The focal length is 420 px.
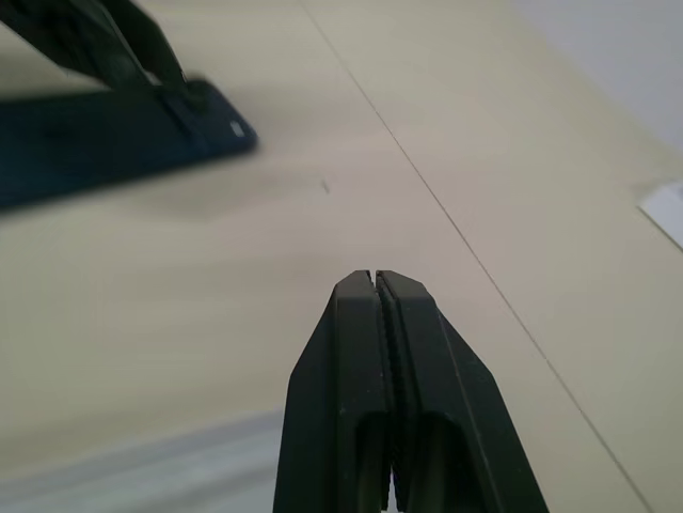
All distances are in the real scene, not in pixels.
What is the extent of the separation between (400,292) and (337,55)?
36.7 centimetres

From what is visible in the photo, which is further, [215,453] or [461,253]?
[461,253]

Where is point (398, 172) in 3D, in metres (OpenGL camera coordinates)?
(0.045, 0.061, -0.309)

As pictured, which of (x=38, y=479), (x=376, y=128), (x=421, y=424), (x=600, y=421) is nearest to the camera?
(x=421, y=424)

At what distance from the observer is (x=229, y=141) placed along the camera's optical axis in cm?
26.2

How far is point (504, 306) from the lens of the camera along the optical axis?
0.256 m

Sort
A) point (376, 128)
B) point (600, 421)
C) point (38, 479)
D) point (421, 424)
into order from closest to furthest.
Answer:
point (421, 424)
point (38, 479)
point (600, 421)
point (376, 128)

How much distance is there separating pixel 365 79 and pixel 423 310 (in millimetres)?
346

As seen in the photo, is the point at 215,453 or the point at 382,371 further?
the point at 215,453

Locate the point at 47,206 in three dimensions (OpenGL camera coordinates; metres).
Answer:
(-0.142, 0.024, -0.206)

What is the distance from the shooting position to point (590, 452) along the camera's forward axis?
21.2cm

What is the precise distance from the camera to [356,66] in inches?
15.27

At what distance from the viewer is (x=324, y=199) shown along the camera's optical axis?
268 millimetres

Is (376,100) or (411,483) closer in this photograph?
(411,483)

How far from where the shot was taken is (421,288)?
0.082m

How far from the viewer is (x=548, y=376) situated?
0.765 ft

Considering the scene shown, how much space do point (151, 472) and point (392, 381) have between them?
13.0 cm

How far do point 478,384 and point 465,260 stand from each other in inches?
8.56

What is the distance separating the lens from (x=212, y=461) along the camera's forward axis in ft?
0.526

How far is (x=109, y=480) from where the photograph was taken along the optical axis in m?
0.148

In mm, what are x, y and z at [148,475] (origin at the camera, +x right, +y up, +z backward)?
(-69, -80, -152)

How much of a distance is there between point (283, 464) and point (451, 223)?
0.255 meters

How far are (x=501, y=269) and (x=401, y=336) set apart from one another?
0.750 ft
